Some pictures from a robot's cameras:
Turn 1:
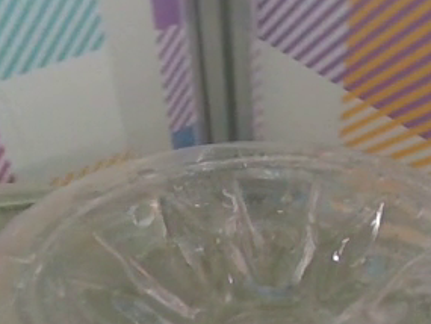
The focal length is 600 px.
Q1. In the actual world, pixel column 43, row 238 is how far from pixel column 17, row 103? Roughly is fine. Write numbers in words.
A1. Thirty-three centimetres

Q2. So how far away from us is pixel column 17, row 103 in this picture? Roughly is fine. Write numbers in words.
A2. Forty-one centimetres

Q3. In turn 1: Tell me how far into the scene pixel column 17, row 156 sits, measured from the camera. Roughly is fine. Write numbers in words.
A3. Forty-three centimetres

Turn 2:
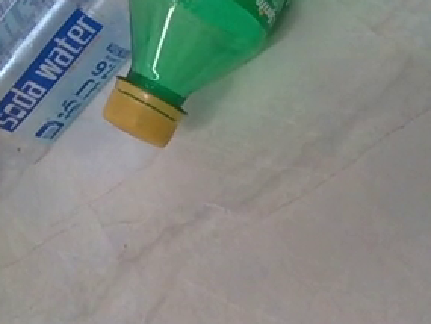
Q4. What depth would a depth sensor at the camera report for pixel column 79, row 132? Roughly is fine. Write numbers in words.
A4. Thirty-three centimetres

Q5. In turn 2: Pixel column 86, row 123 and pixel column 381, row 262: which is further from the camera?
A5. Pixel column 86, row 123

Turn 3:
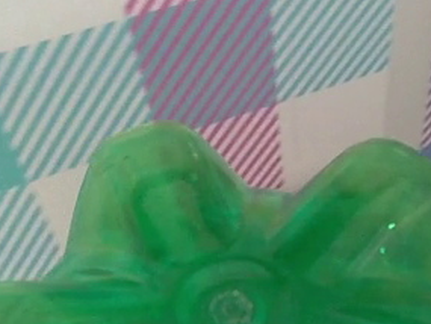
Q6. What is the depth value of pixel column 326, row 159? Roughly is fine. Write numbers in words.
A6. Forty-seven centimetres

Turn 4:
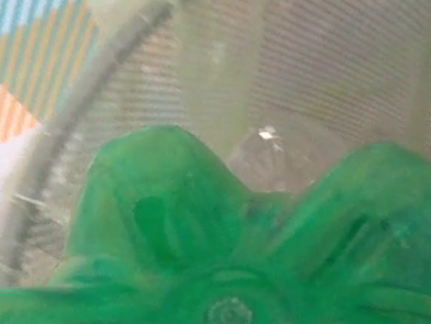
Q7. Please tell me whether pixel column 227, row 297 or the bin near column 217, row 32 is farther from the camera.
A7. The bin near column 217, row 32

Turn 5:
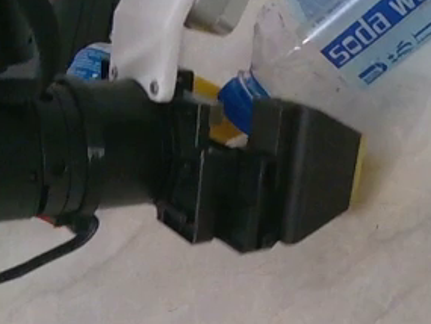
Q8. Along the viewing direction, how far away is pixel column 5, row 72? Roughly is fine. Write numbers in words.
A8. Twenty-one centimetres

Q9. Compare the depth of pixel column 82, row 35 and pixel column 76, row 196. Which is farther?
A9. Pixel column 82, row 35

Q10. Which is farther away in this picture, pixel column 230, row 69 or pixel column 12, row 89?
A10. Pixel column 230, row 69

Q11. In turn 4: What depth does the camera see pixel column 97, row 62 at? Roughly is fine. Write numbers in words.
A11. Twenty centimetres

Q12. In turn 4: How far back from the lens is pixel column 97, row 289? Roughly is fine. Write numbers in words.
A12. Eight centimetres

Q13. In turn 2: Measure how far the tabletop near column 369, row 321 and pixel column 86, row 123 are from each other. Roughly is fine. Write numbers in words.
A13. Nineteen centimetres

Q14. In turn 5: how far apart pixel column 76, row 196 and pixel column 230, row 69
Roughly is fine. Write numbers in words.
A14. Twenty-one centimetres

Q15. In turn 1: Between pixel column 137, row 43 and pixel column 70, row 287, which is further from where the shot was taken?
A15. Pixel column 137, row 43

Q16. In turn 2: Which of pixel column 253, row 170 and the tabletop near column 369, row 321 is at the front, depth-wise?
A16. The tabletop near column 369, row 321

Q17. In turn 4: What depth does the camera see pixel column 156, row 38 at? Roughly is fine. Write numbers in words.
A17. Twenty-one centimetres

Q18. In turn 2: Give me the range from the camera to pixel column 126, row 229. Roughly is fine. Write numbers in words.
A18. Twenty-eight centimetres

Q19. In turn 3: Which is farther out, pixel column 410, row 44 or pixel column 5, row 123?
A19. Pixel column 410, row 44

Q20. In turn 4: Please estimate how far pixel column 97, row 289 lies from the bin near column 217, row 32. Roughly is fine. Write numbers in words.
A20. Sixteen centimetres

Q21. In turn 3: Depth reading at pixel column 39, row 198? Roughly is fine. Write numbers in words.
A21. Forty centimetres

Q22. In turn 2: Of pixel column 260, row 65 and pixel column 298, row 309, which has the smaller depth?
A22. Pixel column 298, row 309

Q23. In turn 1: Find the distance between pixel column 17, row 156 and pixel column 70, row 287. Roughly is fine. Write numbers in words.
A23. Thirty-five centimetres

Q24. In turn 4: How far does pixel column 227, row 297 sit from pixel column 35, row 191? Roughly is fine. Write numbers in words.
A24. Thirteen centimetres

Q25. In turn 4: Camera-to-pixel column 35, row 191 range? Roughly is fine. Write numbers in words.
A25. Eighteen centimetres

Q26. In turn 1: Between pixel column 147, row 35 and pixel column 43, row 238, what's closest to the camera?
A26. Pixel column 43, row 238

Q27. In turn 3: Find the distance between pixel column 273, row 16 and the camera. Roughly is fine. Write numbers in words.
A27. Thirty-eight centimetres

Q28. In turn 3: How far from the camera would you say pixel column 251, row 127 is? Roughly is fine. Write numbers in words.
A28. Forty-two centimetres

